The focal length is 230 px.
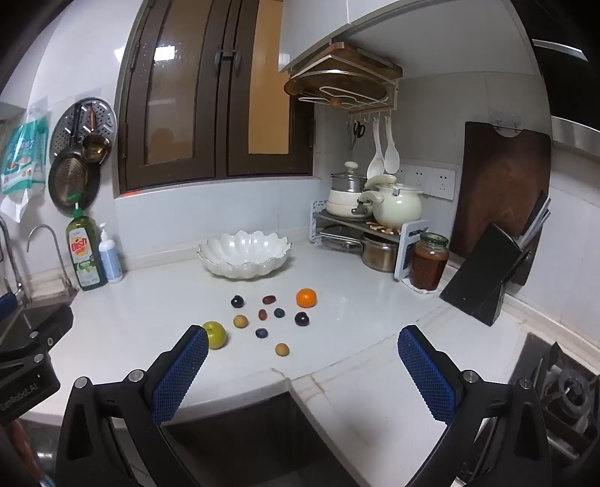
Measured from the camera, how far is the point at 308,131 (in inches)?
33.86

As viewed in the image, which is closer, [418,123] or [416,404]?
[416,404]

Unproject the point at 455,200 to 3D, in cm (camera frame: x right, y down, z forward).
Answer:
(45.4, -17.0, 57.2)

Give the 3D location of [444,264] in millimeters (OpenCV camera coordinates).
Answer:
(380, 19, 539)

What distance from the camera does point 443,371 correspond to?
68 millimetres

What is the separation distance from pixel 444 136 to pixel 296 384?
750 millimetres

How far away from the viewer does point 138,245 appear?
2.102 feet

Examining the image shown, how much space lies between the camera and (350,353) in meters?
0.38

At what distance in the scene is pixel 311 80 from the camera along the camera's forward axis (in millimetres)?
511

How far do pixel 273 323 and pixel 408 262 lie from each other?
1.344 ft

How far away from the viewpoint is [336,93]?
0.54 m

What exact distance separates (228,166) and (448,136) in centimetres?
75.5

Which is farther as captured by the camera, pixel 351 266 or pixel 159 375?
pixel 351 266

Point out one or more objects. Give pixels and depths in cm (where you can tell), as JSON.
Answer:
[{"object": "stove", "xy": [563, 390]}, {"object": "pot rack", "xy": [350, 221], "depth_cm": 73.3}, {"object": "white scalloped bowl", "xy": [245, 255], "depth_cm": 76.1}, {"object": "knife block", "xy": [484, 274], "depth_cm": 41.1}, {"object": "sauce jar", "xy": [428, 261], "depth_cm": 53.9}, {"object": "green apple", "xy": [216, 334], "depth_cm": 36.1}]

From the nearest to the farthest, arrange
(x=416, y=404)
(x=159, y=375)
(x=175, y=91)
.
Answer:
(x=159, y=375), (x=416, y=404), (x=175, y=91)

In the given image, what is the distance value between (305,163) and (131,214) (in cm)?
70.0

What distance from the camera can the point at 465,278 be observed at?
457 mm

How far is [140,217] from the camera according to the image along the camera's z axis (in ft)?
2.02
